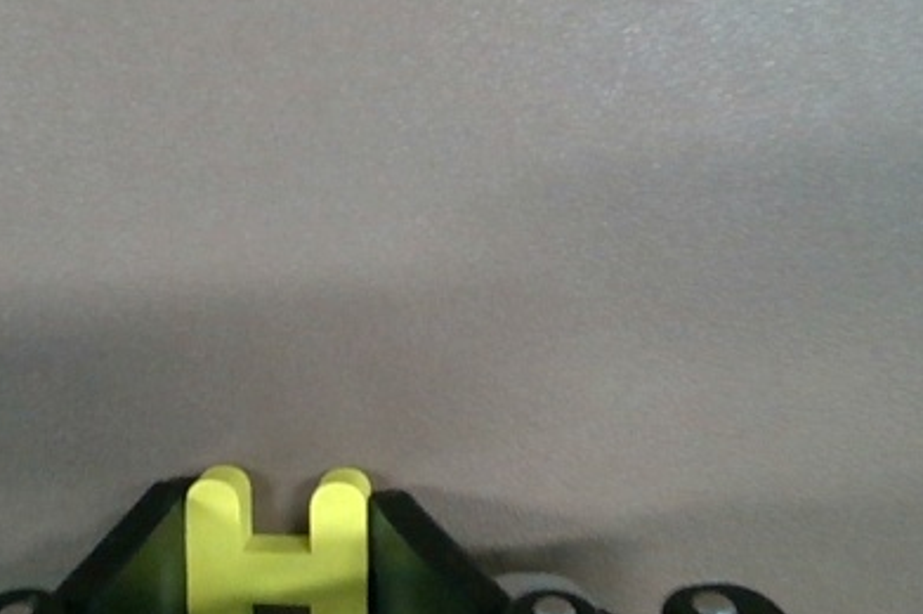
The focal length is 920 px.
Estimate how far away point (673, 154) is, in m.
0.147
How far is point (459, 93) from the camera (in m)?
0.150
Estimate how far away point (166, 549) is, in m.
0.137
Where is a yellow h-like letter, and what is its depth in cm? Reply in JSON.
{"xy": [241, 572], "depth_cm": 14.2}
